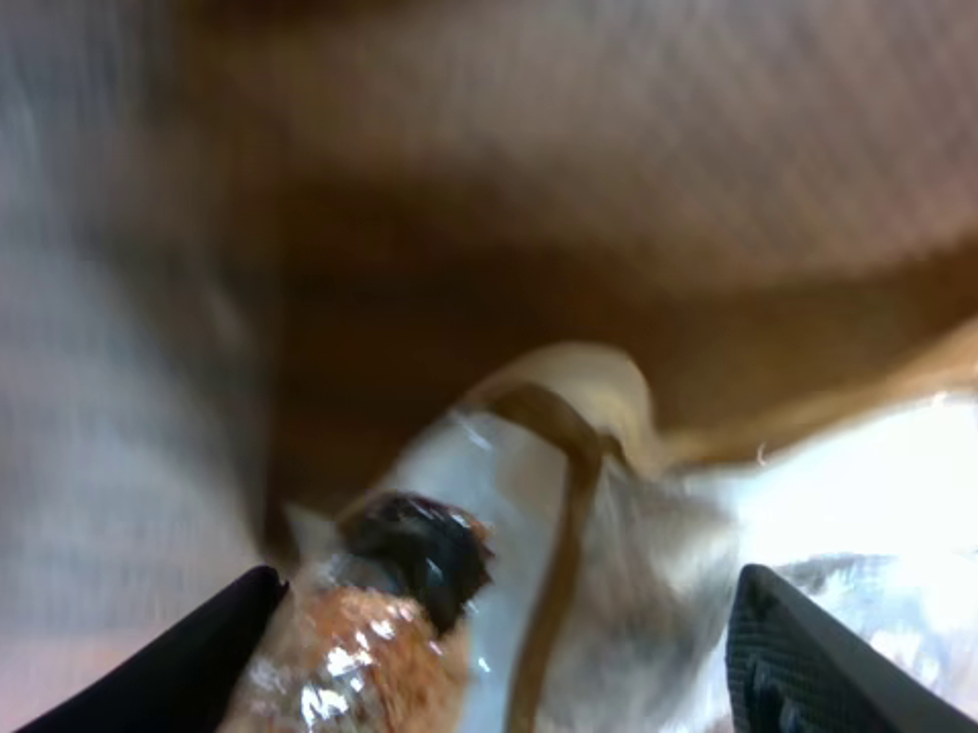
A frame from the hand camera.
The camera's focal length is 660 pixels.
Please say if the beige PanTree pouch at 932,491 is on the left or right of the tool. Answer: Right.
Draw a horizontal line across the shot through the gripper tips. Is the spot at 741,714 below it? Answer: Yes.
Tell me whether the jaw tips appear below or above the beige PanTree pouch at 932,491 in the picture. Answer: Below.
